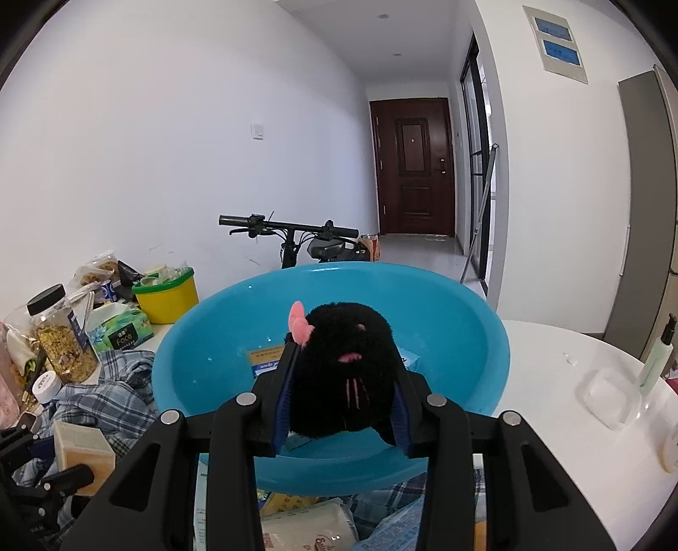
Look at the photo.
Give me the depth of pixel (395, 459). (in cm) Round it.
11cm.
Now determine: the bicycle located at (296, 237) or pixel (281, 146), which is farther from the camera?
Pixel (281, 146).
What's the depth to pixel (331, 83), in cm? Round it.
193cm.
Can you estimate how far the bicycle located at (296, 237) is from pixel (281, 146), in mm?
816mm.
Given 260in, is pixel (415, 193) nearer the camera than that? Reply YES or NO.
YES.
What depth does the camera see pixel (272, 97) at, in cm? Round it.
120cm.
